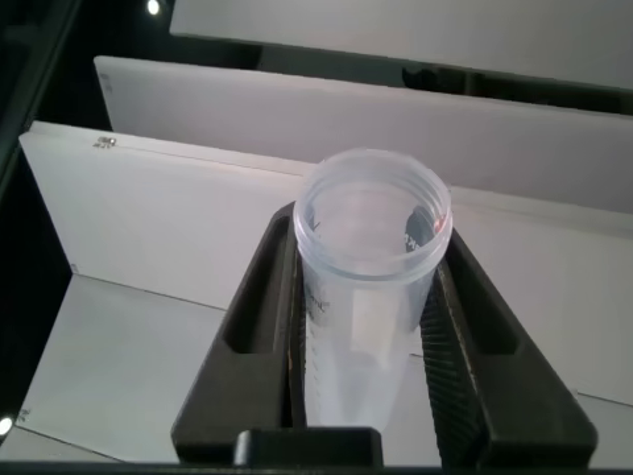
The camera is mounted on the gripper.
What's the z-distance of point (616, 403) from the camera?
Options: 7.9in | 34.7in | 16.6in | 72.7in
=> 34.7in
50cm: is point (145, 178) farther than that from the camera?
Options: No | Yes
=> Yes
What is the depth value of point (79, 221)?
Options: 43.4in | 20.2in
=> 43.4in
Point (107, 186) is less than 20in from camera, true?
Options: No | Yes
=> No
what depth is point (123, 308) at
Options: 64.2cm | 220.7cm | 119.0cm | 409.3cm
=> 119.0cm
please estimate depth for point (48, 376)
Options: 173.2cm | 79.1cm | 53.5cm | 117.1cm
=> 117.1cm
